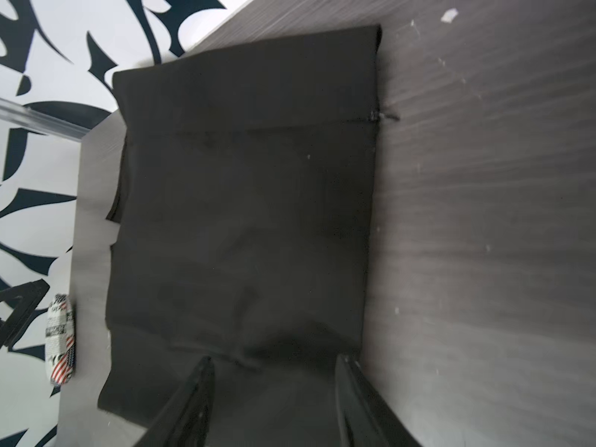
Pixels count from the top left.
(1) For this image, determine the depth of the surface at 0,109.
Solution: 0.468 m
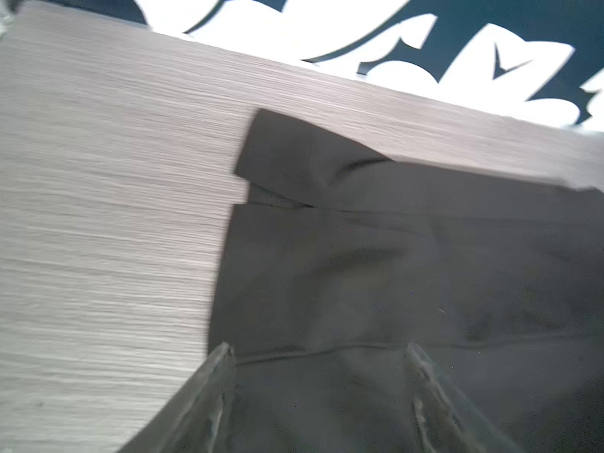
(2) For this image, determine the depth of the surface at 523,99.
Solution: 0.339 m
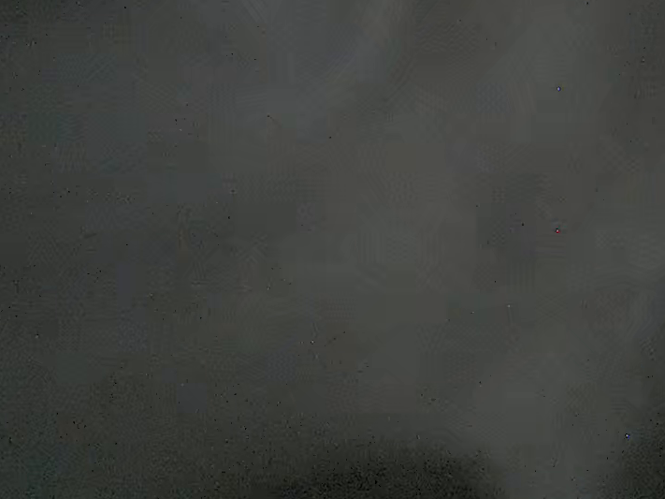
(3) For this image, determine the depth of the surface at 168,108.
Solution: 0.114 m
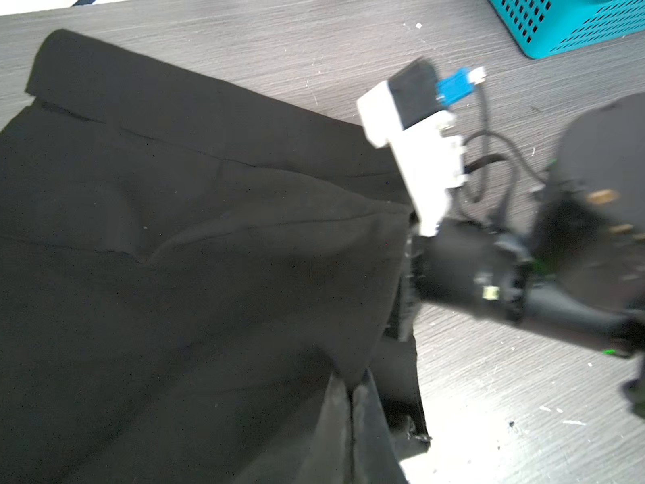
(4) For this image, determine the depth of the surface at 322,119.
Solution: 0.295 m
